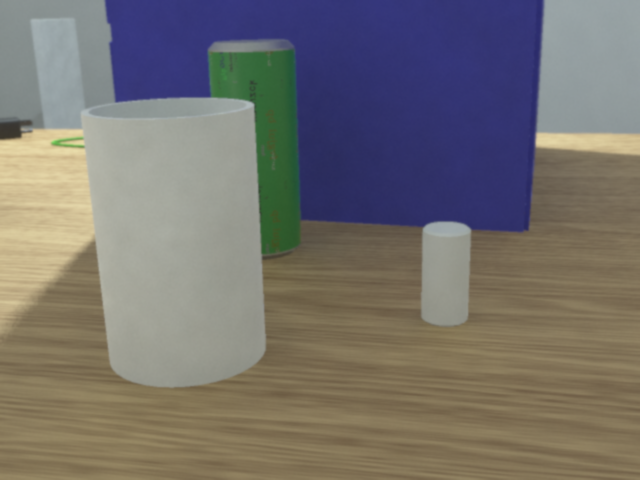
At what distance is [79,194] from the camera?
26.15 inches

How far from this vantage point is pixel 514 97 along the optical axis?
496mm

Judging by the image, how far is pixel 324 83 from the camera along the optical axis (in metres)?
0.529

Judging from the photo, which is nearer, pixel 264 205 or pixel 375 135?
pixel 264 205

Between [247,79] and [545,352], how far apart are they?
0.228 m

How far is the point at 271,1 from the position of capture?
0.523 meters

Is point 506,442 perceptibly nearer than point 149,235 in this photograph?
Yes

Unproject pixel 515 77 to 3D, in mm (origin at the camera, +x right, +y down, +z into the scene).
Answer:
(129, -107, 492)

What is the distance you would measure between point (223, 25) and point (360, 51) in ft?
0.337

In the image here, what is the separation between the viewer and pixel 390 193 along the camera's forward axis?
1.768 feet

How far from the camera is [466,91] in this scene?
50.3cm

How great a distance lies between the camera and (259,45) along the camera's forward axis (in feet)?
1.433

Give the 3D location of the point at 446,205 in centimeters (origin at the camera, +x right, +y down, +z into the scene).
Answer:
(9.0, -2.4, 53.0)

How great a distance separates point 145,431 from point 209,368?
4.3 centimetres

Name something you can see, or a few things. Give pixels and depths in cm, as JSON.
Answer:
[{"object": "mug", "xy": [177, 237], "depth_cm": 29.8}]

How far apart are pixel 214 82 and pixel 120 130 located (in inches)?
6.81

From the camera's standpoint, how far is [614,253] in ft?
1.549

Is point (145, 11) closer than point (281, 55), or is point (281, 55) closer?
point (281, 55)
